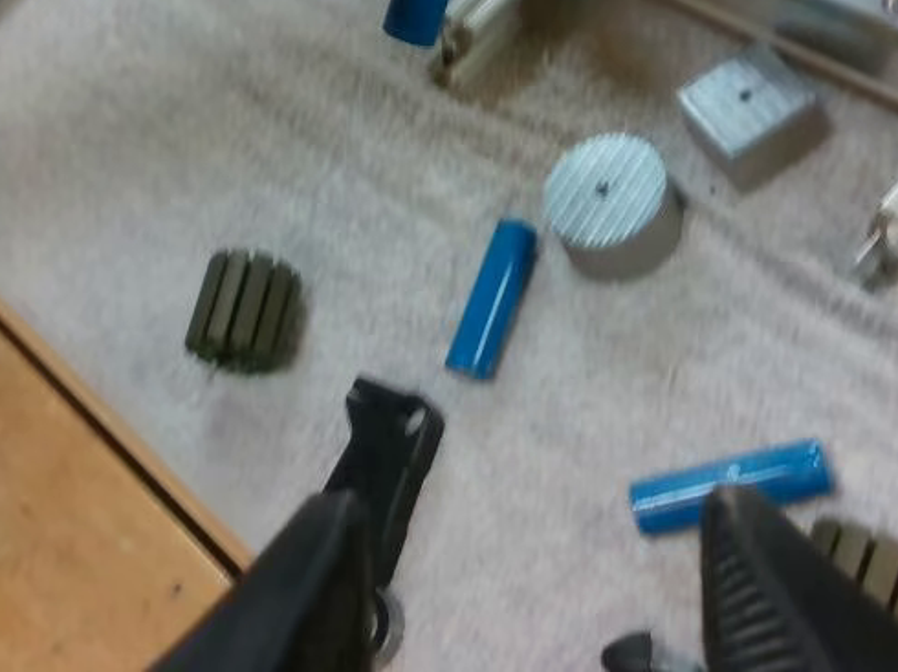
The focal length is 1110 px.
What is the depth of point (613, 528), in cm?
38.9
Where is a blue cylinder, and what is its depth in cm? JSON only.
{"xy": [790, 471], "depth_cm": 36.2}
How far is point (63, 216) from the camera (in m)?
0.575
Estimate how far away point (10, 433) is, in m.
0.515
